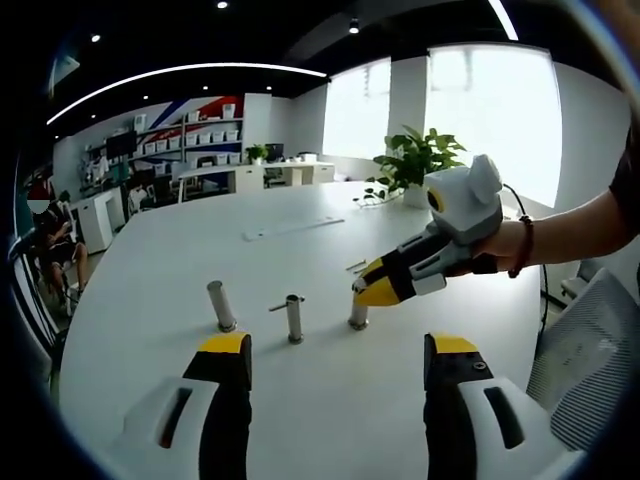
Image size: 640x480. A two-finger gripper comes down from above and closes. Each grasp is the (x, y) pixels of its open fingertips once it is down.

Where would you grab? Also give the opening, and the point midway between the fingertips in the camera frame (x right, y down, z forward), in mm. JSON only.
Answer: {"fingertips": [[277, 315], [311, 324]], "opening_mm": 40, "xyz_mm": [-41, 82, 217]}

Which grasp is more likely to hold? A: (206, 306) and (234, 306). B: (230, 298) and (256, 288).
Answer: A

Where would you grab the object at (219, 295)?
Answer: [[205, 310], [236, 301]]

